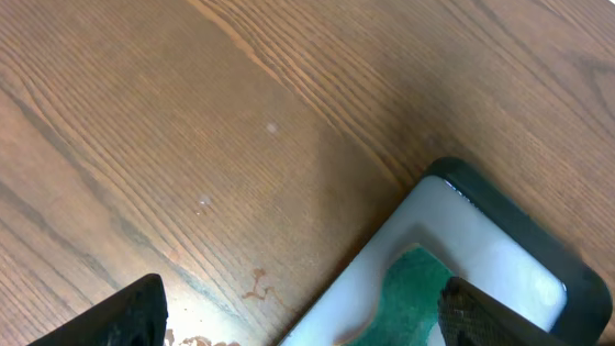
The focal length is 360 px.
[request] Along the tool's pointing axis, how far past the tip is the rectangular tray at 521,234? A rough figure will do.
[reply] About 19 cm.
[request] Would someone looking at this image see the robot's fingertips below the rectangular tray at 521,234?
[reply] Yes.
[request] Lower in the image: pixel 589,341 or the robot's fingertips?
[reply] Pixel 589,341.
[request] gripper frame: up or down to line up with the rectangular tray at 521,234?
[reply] Down.
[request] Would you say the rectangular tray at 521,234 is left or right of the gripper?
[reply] Right.
